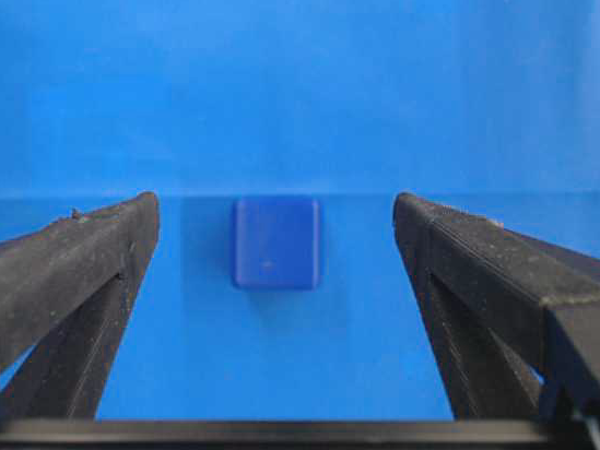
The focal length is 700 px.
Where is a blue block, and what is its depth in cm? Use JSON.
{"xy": [274, 243], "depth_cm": 30.9}
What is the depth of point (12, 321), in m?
0.096
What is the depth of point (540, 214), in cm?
34.6
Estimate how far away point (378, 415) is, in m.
0.343
